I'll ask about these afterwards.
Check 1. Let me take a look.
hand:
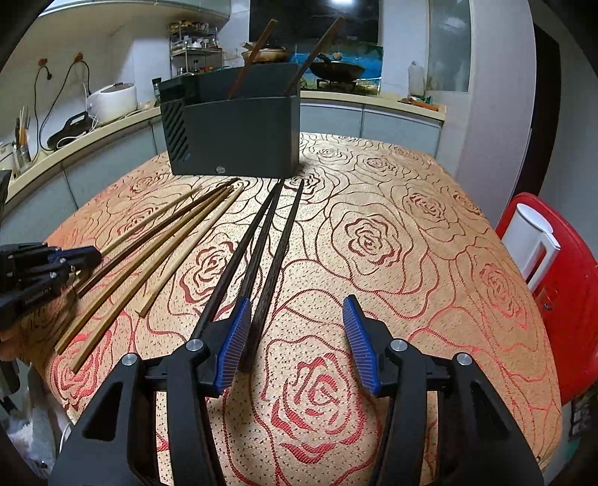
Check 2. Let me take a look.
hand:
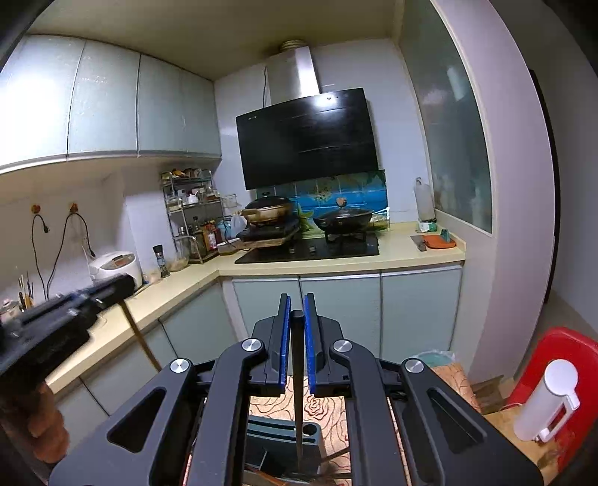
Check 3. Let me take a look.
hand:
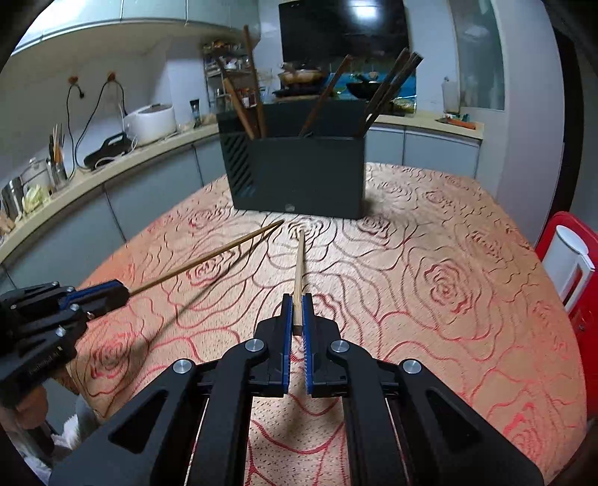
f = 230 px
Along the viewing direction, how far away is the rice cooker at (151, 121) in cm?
84.0

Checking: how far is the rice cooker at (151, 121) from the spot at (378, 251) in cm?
116.8

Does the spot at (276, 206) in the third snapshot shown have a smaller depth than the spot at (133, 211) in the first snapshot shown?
no

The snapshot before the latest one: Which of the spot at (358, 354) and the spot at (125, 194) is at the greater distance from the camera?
spot at (125, 194)

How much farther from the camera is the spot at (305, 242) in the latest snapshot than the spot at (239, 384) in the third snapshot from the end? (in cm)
17.1

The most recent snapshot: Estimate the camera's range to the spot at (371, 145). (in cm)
97.7

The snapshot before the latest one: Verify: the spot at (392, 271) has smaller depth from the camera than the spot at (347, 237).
yes

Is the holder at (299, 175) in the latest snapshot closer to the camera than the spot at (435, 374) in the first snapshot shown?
no

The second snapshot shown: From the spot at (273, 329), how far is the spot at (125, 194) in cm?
131.8

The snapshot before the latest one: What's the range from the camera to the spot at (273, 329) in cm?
9.1

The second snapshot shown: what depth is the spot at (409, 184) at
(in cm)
128.2

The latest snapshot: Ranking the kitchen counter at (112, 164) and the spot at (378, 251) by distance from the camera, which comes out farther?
kitchen counter at (112, 164)

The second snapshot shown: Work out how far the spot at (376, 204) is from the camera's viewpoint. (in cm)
137.5

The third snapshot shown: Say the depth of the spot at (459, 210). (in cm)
31.8

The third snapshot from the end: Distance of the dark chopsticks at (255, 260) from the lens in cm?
18.2

